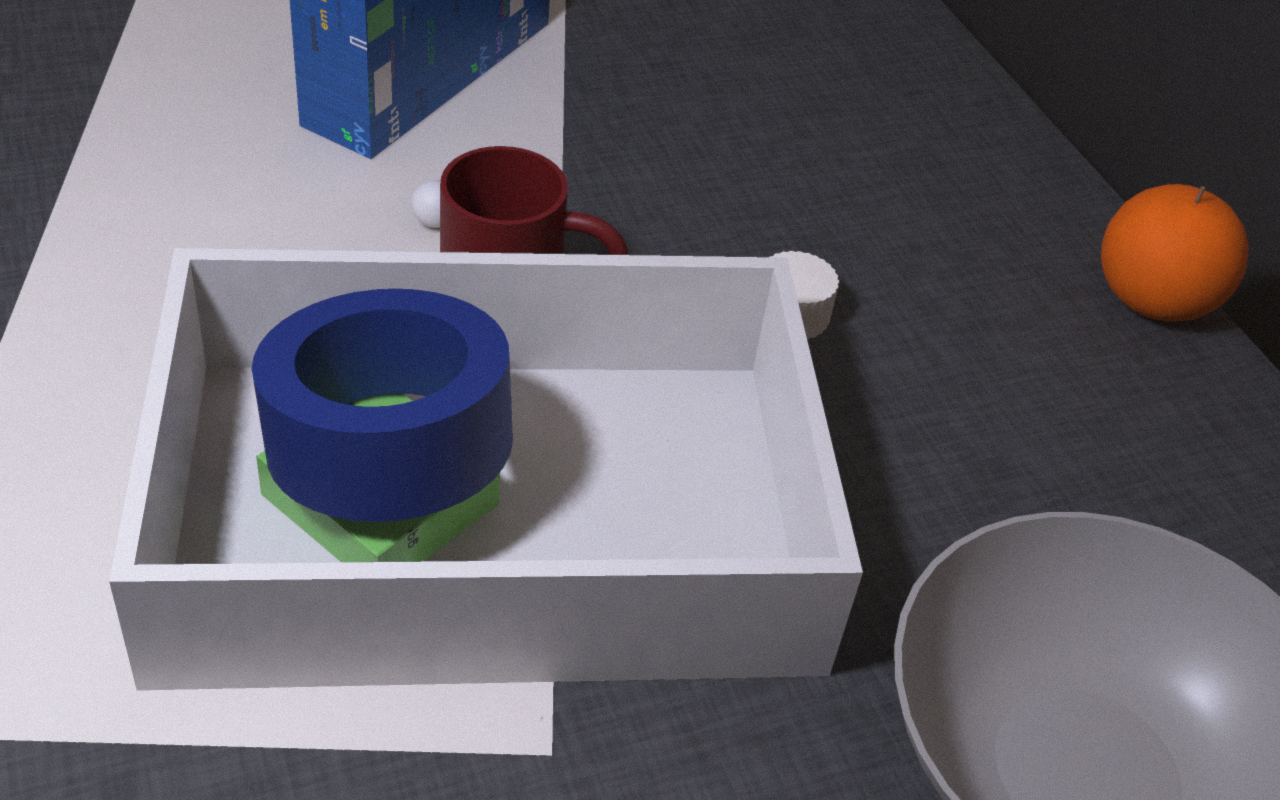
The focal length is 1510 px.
> the depth at point 671,491, in inches? Round it. Say it as you would aloud.
twenty-nine inches
> What is the distance between the camera and point 927,395, in inches? Round it. Say it as you would aloud.
thirty-two inches
> I need the actual distance from point 671,491 to point 866,280, not the on-screen one. In inches, please. Round it. Say it as you would aloud.
eight inches
> Which one's nearer, point 1073,331 or point 1005,685?
point 1005,685
> how far point 1073,331 from point 82,30
In inches, please. Round it. Say it as you would aloud.
twenty-six inches
